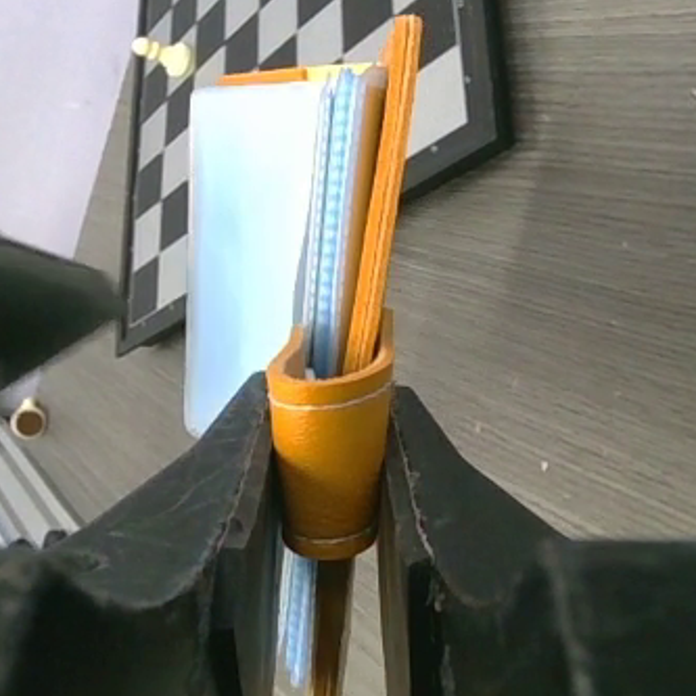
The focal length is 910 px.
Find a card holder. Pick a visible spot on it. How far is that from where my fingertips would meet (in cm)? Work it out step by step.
Where the fingertips would meet: at (331, 403), depth ≈ 14.9 cm
Card holder: at (329, 412), depth ≈ 11.3 cm
Ahead = object depth - fingertip depth = 11.3 - 14.9 = -3.6 cm
Right of the fingertips ≈ 0.0 cm
Down from the fingertips ≈ -0.3 cm
Distance = √(ahead² + right² + down²) = √((-3.6)² + 0.0² + (-0.3)²) = 3.6 cm
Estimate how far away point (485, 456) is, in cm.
32.5
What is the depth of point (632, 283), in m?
0.291
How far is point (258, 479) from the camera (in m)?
0.109
